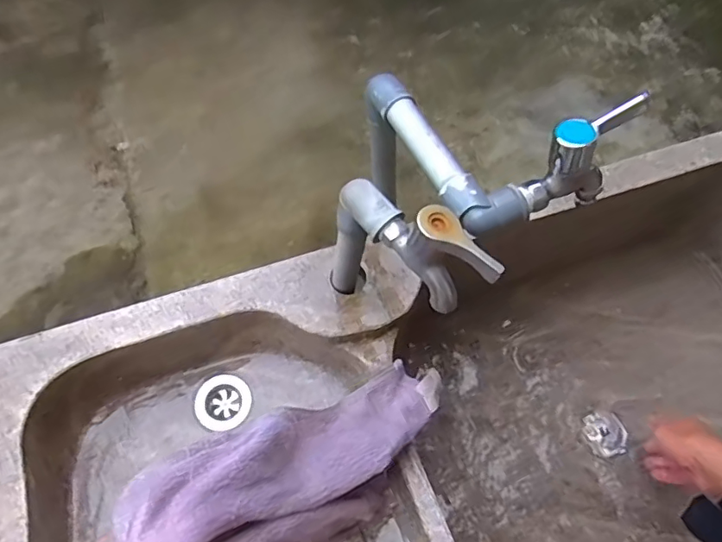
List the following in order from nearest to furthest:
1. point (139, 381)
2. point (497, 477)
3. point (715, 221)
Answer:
1. point (139, 381)
2. point (497, 477)
3. point (715, 221)

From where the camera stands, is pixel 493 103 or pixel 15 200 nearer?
pixel 15 200

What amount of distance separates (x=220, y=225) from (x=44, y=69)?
1.06 m

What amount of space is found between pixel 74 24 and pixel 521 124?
6.036ft

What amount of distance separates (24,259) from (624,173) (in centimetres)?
180.9

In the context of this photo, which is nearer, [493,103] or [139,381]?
[139,381]

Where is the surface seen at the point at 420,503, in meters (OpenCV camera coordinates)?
(0.056, 0.220, 0.510)

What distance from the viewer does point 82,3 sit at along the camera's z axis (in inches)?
88.22

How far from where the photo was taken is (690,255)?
810 mm

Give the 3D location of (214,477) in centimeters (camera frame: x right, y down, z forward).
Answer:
(-7.9, 11.2, 29.3)

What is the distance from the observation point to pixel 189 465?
0.982 ft

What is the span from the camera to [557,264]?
839 millimetres

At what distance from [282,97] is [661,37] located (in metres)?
1.65

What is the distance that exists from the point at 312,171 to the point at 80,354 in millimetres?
1870

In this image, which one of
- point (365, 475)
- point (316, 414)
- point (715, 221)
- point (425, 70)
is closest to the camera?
point (365, 475)

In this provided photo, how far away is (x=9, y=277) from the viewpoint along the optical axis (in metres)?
1.74

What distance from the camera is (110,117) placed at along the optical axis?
2.03 m

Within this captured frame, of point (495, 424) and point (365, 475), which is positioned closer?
point (365, 475)

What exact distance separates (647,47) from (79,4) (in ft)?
7.83

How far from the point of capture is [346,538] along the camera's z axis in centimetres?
52.1

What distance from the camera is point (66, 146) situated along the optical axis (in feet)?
6.42

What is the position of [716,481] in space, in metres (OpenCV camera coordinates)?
(0.345, 0.204, 0.524)

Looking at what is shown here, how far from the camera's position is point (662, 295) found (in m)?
0.80
